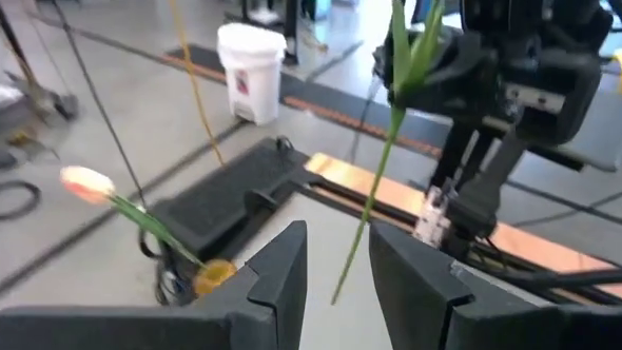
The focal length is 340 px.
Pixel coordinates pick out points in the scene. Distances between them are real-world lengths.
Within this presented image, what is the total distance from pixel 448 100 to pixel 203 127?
8.034ft

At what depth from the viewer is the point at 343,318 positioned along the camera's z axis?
0.553 m

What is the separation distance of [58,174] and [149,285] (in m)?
1.056

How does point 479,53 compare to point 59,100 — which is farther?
point 59,100

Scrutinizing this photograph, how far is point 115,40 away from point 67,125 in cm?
172.2

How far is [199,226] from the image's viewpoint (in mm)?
1044

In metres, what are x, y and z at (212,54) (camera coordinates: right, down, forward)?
(-1.039, -1.270, 3.604)

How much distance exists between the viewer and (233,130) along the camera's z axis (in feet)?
8.217

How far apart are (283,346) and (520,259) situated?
28.75 inches

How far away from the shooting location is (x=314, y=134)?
2.531 m

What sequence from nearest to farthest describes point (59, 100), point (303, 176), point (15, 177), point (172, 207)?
point (303, 176) < point (172, 207) < point (15, 177) < point (59, 100)

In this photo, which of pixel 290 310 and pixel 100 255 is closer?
pixel 290 310

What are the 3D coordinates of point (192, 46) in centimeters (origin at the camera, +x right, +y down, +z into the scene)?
(-129.7, -139.8, 373.4)

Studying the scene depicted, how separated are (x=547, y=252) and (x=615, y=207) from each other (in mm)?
1945

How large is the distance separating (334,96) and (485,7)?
9.270 ft

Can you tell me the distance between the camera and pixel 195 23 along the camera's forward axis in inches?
171.13

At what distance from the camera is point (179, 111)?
267.6 cm

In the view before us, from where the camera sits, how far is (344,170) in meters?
0.857

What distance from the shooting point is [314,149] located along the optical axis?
2.382 m

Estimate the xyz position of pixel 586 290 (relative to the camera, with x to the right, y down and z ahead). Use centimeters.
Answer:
(49.3, 20.7, 60.6)

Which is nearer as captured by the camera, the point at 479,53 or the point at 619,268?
the point at 479,53

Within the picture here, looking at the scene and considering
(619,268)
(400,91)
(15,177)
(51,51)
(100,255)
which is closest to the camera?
(400,91)

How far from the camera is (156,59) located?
11.138 feet
